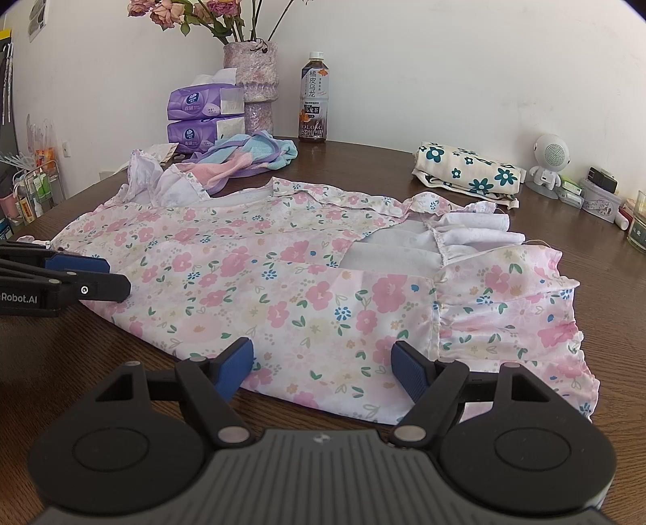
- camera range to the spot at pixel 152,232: 267 mm
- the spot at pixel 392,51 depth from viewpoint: 508 mm
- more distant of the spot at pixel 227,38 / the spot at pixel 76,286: the spot at pixel 227,38
